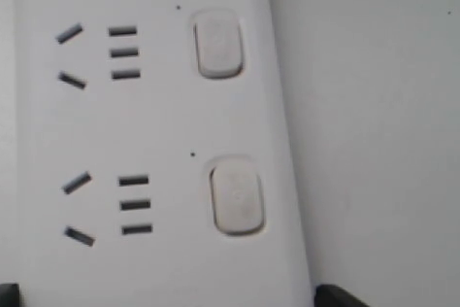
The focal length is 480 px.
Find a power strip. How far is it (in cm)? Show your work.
Location: (162, 243)
Endpoints: (23, 213), (299, 209)
Apparent size = sqrt((299 - 23)**2 + (213 - 209)**2) = 276 px
True size ~ 6.6 cm
Depth = focal length * true size / apparent size = 480 * 6.6 / 276 = 11.5 cm
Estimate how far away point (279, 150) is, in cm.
11.6
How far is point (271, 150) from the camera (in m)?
0.115
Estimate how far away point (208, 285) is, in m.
0.109
